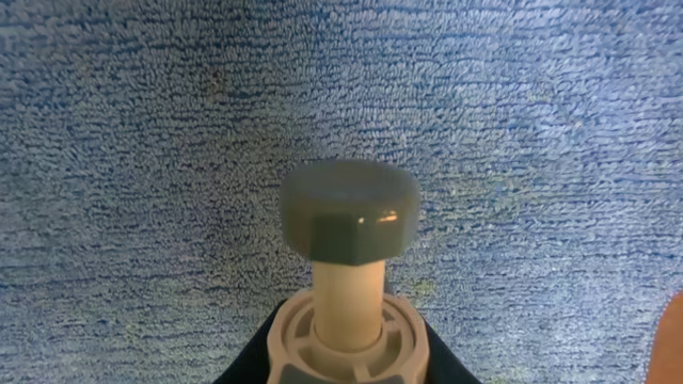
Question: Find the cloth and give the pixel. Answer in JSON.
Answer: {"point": [535, 139]}

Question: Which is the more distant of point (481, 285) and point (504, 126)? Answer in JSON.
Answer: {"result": "point (481, 285)"}

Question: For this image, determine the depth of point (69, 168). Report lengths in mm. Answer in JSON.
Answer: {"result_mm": 126}

